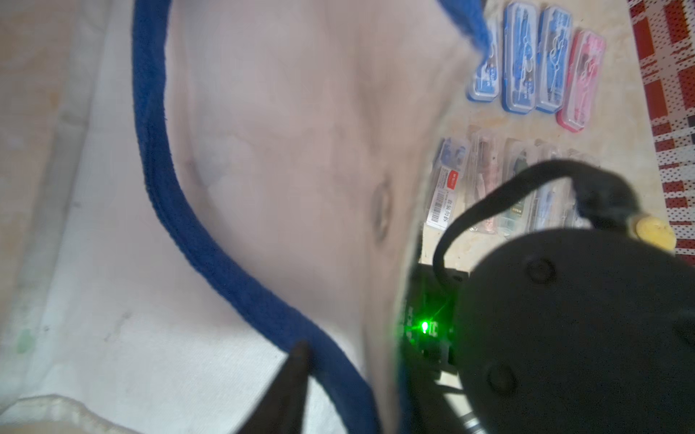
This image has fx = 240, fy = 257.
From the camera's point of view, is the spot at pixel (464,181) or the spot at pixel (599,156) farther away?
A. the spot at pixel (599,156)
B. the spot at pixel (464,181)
A
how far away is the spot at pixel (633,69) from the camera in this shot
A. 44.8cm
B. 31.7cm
A
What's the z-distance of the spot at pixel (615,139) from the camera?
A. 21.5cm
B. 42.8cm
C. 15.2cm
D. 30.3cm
B
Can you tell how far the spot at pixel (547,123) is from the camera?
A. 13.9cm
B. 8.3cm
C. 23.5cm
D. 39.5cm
D
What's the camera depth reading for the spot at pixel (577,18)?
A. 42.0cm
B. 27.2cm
A
